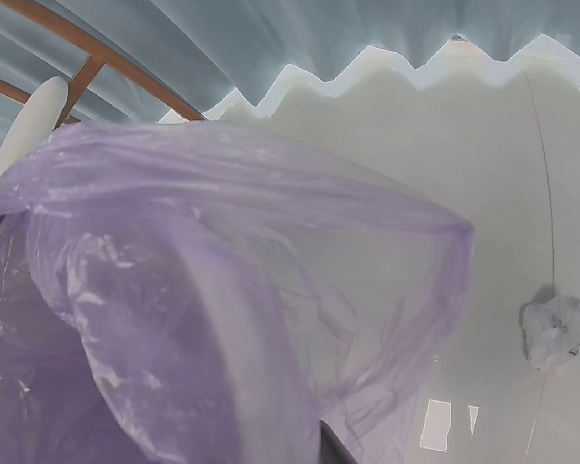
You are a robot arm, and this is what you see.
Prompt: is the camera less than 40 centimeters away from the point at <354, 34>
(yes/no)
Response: No.

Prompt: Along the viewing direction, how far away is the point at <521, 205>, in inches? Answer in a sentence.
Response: Along the camera's viewing axis, the point at <521, 205> is 15.6 inches out.

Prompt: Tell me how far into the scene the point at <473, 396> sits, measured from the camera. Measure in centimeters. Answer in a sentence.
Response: From where the picture was taken, the point at <473, 396> is about 33.9 centimeters away.

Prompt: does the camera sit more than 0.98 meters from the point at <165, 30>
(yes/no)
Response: No.

